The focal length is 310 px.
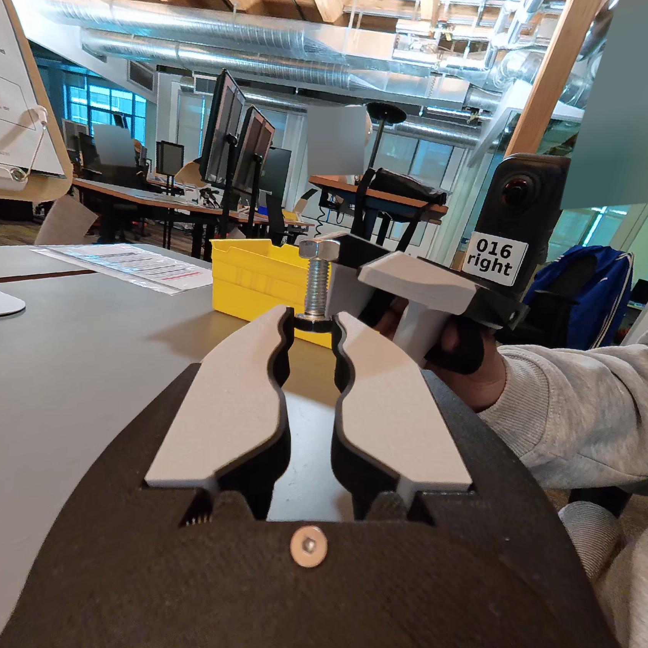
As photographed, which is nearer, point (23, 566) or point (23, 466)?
point (23, 566)

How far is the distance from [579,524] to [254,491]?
37.4cm

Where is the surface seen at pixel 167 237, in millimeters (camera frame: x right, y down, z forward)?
(-1854, -1001, 3619)

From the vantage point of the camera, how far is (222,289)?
452mm

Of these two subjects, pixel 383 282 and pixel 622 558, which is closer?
pixel 383 282

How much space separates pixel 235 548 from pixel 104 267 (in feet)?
2.069

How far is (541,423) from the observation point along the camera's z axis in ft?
0.822

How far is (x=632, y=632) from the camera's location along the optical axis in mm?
167

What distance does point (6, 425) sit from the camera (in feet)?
0.627

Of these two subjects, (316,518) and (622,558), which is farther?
(622,558)

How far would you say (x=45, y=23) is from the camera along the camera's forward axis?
500.0 centimetres

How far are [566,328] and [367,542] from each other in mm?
2278

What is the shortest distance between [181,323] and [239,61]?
239.53 inches

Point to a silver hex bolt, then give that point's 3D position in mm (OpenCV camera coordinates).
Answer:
[317,279], at (-3, -18, 130)

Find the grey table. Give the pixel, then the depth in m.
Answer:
(66, 366), 0.262 m

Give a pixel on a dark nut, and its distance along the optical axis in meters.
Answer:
(313, 324), 0.131 meters

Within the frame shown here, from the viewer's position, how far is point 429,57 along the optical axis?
3.806m

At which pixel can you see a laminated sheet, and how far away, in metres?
(125, 265), 0.584 metres

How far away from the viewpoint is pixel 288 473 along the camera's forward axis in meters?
0.216

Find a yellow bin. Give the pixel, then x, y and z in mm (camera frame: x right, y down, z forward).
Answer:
[256, 283], at (-95, -55, 430)

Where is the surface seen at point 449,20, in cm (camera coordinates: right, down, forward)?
(141.4, -343.6, 372.3)

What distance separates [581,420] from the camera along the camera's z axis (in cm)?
25.6
